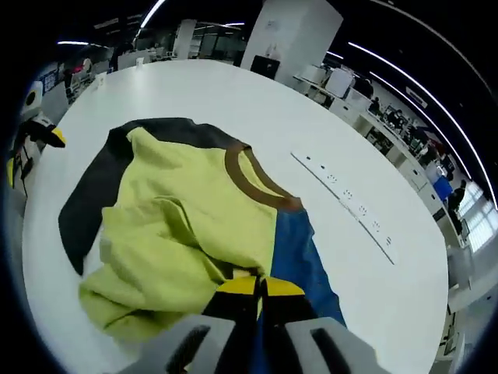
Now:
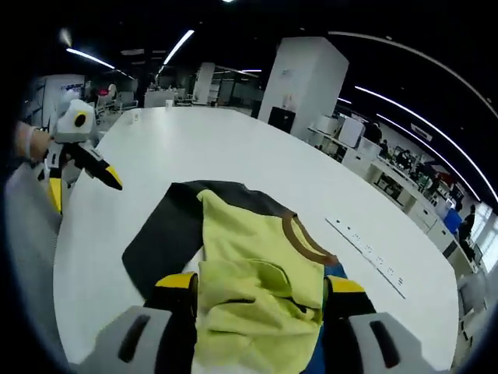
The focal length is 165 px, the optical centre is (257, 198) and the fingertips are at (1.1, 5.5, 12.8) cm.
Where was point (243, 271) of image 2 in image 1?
[146, 215]
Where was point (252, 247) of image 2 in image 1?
[172, 185]
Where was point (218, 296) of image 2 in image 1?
[106, 248]
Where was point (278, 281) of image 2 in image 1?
[180, 224]
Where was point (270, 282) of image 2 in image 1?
[176, 227]
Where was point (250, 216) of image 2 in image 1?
[187, 151]
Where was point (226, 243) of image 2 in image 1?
[144, 185]
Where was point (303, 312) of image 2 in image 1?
[225, 277]
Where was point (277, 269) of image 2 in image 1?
[175, 207]
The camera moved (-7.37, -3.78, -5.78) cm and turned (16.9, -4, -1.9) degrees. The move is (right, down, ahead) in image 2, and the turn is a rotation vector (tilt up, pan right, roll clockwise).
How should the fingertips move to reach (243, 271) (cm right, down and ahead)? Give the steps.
In image 1: (146, 215)
Lens distortion: too large to triangulate
Estimated depth ≈ 18.0 cm
Right of the camera ≈ -1.6 cm
Down from the camera ≈ 8.5 cm
Offset = (right, down, depth) - fingertips = (-1.6, 8.5, 18.0) - (1.1, 5.5, 12.8) = (-2.7, 3.0, 5.2) cm
Would the fingertips close on that exact spot? no
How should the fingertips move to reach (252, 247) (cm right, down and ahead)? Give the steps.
In image 1: (172, 185)
Lens distortion: too large to triangulate
Estimated depth ≈ 22.2 cm
Right of the camera = (x - centre x) * depth / focal length = (252 - 257) * 22.2 / 165 = -0.7 cm
Down from the camera = (y - centre y) * depth / focal length = (247 - 198) * 22.2 / 165 = 6.6 cm
Offset = (right, down, depth) - fingertips = (-0.7, 6.6, 22.2) - (1.1, 5.5, 12.8) = (-1.8, 1.1, 9.4) cm
Would the fingertips close on that exact spot? no
